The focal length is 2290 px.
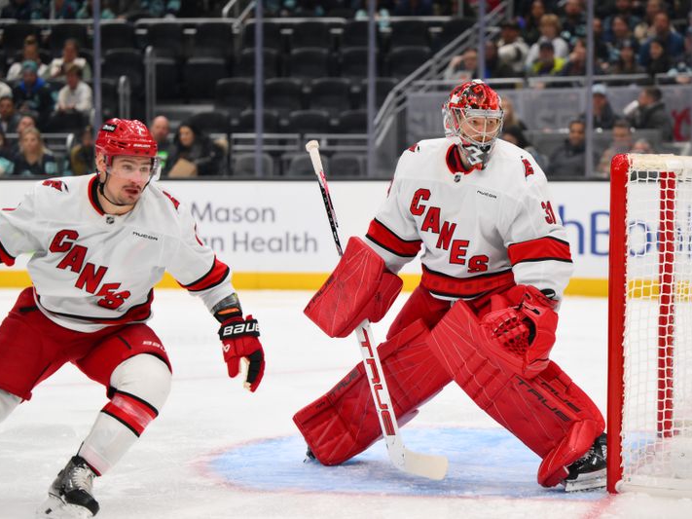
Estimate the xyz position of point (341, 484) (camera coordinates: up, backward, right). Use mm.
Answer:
(-634, -6465, -14)

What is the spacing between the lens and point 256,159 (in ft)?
53.7

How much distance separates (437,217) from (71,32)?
1362 centimetres

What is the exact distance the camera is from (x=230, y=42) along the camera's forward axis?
20995mm

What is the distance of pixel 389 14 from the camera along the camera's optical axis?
846 inches

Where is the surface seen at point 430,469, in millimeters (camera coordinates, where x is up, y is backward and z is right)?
(-596, -6505, 240)

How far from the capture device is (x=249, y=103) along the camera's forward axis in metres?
19.6

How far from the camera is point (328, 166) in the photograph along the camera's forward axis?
1653cm

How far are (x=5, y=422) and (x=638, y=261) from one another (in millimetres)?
6134

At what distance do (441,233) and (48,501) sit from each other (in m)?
1.49

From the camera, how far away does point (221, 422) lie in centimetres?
810

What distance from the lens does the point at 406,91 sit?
17.5m

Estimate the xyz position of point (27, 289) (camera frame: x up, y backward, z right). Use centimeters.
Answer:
(-8, -636, -88)

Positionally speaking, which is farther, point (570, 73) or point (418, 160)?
point (570, 73)

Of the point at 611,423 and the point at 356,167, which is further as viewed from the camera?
the point at 356,167

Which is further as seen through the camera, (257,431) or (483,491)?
(257,431)

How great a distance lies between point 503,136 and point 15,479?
9.07 meters

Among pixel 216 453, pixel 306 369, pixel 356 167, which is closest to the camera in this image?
pixel 216 453

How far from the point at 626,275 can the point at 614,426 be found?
0.40 m

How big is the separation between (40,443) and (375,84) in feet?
32.2

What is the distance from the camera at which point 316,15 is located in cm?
2164

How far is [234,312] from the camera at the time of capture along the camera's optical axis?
20.3 ft

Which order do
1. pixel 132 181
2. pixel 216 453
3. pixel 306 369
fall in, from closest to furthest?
pixel 132 181
pixel 216 453
pixel 306 369
